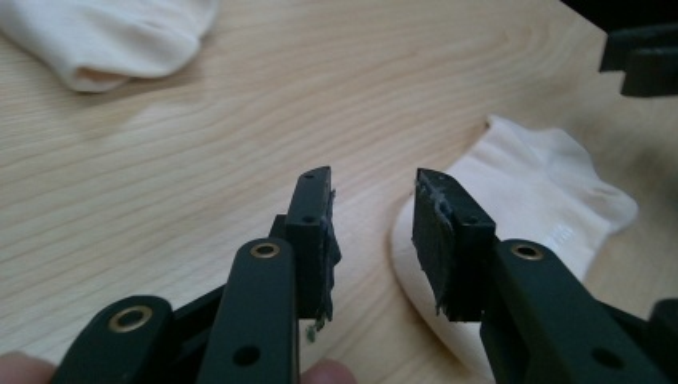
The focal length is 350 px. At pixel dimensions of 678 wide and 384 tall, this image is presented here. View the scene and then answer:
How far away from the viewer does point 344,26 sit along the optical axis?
0.798 ft

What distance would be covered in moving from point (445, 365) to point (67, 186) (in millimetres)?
150

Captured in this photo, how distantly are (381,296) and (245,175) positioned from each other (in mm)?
75

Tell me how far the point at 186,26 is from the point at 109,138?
0.243 feet

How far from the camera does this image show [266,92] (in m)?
0.180

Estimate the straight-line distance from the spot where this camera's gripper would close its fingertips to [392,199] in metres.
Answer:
0.053

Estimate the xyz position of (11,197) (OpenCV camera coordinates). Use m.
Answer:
(-0.108, 0.002, 0.114)

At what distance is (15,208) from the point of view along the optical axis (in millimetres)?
112

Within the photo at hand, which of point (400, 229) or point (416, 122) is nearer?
point (400, 229)

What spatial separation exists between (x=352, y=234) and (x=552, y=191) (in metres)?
0.121

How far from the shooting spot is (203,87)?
6.65 inches

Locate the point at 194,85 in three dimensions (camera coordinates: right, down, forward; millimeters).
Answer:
(-70, -52, 168)

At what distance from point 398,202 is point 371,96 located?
0.074 metres

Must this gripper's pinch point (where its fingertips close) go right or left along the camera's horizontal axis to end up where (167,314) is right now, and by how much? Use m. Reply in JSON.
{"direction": "left", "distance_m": 0.038}

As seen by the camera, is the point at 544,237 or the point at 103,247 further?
the point at 544,237

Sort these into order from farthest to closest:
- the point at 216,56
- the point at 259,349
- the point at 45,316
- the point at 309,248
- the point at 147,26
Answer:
the point at 216,56, the point at 147,26, the point at 45,316, the point at 309,248, the point at 259,349

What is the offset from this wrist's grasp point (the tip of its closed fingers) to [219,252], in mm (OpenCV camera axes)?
(-53, 14, 11)

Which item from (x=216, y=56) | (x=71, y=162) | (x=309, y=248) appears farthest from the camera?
(x=216, y=56)

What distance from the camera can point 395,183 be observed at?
17.1 centimetres

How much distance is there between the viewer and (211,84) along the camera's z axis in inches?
6.77

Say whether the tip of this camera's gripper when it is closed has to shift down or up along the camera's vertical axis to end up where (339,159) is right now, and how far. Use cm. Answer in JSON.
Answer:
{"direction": "up", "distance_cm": 2.4}

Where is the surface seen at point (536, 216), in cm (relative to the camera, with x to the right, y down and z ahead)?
(10.1, 1.3, 17.7)

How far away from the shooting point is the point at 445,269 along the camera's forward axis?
0.079m

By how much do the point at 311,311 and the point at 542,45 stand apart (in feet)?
1.228

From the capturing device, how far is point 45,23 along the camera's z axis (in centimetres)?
13.7

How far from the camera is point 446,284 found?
7.9 centimetres

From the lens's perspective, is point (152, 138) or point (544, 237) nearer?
point (152, 138)
